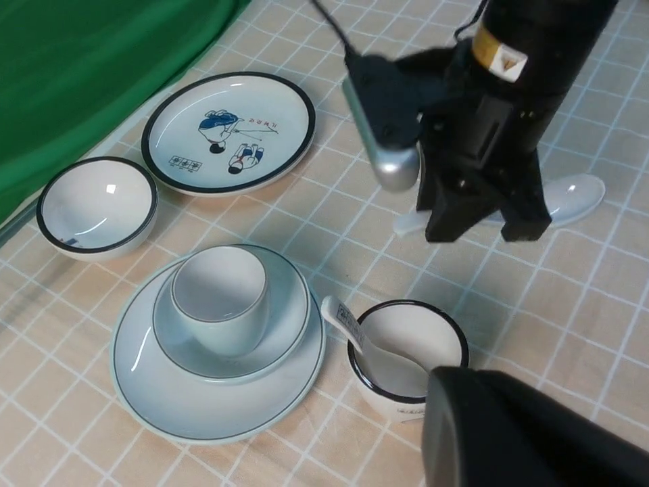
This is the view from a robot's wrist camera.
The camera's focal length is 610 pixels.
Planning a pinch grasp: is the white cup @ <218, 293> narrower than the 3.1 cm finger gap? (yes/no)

no

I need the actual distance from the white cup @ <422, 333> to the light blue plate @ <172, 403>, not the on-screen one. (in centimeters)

roughly 19.9 cm

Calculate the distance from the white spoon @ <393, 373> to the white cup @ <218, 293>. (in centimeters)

roughly 14.5 cm

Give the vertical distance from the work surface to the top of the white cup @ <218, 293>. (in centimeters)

roughly 8.9 cm

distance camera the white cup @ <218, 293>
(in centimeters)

roughly 46.0 cm

